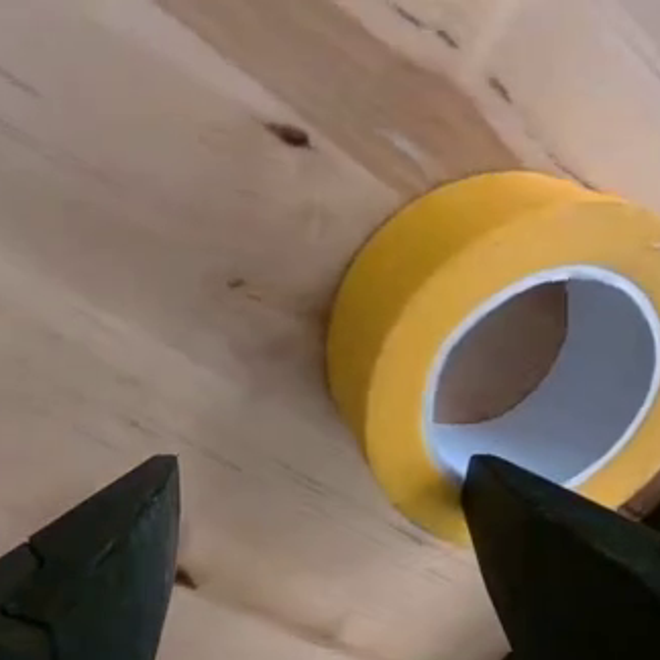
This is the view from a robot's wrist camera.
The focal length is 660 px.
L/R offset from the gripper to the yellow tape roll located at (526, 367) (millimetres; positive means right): 41
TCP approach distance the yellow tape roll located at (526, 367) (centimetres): 2.9
